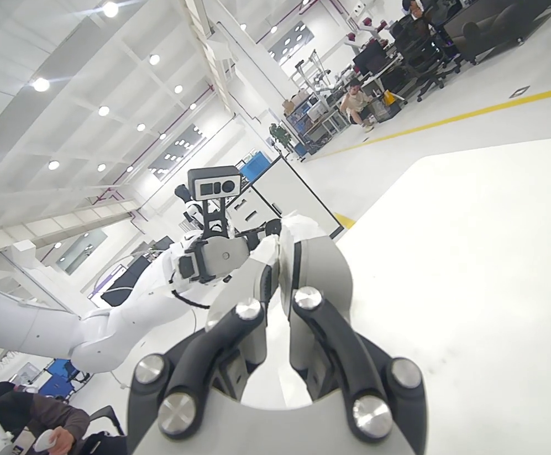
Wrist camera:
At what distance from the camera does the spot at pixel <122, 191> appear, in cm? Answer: I'd say 584.2 cm.
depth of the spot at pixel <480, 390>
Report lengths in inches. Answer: 9.5 in from the camera.
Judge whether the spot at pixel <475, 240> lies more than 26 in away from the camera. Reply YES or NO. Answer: NO
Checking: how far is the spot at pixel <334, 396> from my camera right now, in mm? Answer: Approximately 63 mm.
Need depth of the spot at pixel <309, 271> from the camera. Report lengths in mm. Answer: Close to 98 mm.
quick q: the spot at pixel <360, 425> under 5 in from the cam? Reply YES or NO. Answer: YES
